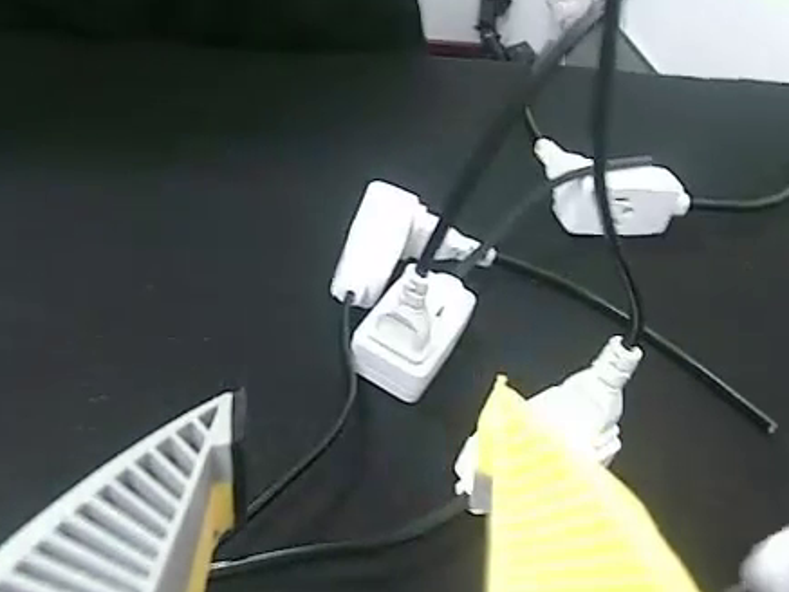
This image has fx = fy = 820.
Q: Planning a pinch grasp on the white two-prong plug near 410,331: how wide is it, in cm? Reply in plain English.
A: The true width of the white two-prong plug near 410,331 is 3.3 centimetres.
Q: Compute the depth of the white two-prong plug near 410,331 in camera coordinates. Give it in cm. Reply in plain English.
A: From the viewpoint of this photo, the white two-prong plug near 410,331 is 28.0 centimetres away.
